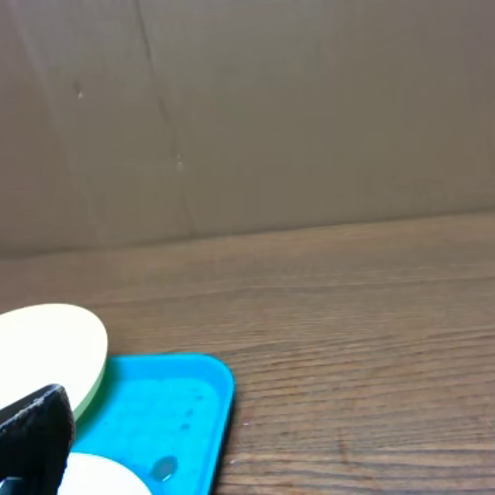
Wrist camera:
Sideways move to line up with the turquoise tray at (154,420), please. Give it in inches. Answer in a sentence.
The left/right gap between the gripper fingers and the turquoise tray at (154,420) measures 3.9 inches left.

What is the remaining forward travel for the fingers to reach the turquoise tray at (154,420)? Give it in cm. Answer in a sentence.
The approach depth from the fingertips to the turquoise tray at (154,420) is about 18.2 centimetres.

